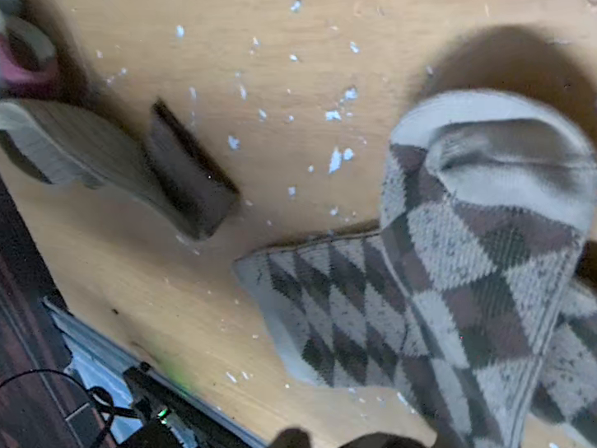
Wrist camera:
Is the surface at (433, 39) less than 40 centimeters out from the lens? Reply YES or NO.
YES

